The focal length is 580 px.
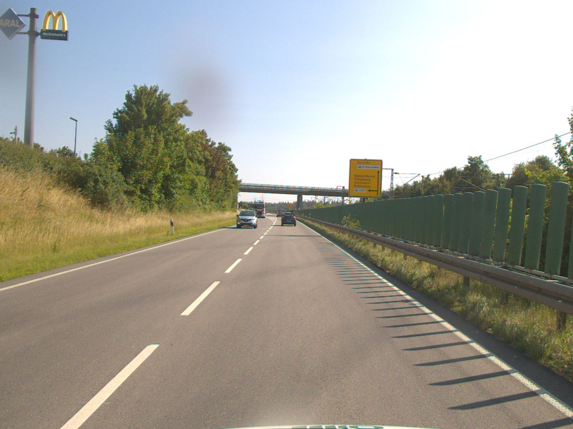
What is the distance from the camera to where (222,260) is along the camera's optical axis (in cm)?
1767

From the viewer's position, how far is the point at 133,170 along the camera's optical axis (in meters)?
38.3

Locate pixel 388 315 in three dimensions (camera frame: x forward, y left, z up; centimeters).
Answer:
(861, -152, -145)

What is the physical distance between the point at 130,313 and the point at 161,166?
36014 mm

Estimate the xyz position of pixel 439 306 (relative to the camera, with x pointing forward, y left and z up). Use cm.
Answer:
(958, -256, -146)

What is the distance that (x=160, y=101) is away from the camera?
48742 millimetres

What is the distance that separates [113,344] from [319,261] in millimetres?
11744

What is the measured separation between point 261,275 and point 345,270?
2602 mm

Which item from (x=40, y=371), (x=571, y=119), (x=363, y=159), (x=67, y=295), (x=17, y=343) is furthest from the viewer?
(x=363, y=159)

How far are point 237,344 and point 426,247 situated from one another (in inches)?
379

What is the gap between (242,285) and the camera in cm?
1207

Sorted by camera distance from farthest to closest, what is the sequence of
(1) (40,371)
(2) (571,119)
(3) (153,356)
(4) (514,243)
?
(2) (571,119), (4) (514,243), (3) (153,356), (1) (40,371)

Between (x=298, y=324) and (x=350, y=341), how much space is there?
1246 millimetres

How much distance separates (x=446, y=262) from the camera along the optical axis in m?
11.8

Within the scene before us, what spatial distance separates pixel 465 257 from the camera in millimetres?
11343

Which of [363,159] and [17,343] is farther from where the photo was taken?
[363,159]

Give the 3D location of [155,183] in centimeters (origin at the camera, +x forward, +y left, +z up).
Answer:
(4336, 972, 218)

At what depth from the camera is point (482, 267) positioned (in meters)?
9.41

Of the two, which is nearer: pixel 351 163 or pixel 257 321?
pixel 257 321

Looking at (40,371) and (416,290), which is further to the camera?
(416,290)

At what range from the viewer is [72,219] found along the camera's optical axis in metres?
27.3

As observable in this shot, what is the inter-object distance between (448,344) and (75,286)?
7.62 metres

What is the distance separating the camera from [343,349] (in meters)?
6.49
